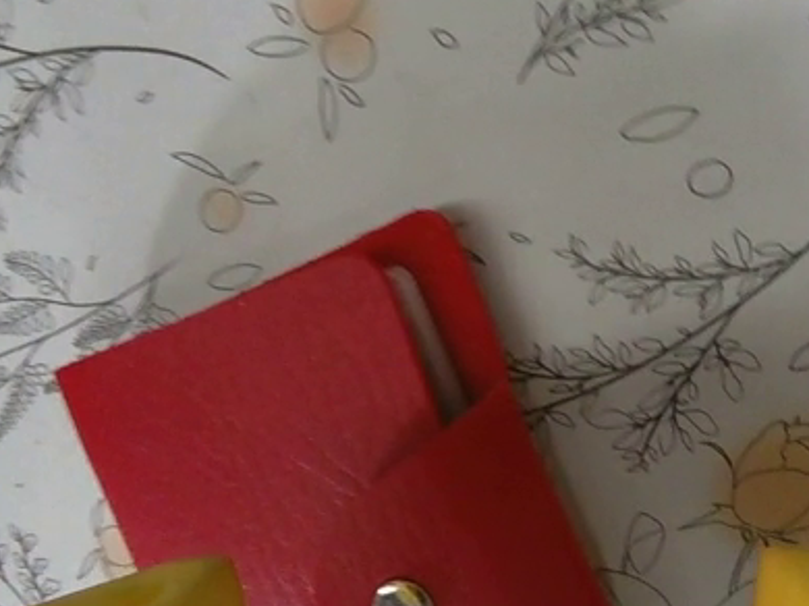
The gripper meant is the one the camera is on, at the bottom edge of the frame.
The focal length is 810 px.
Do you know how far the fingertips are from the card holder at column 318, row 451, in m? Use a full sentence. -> Right now, the card holder at column 318, row 451 is 0.05 m from the gripper tips.
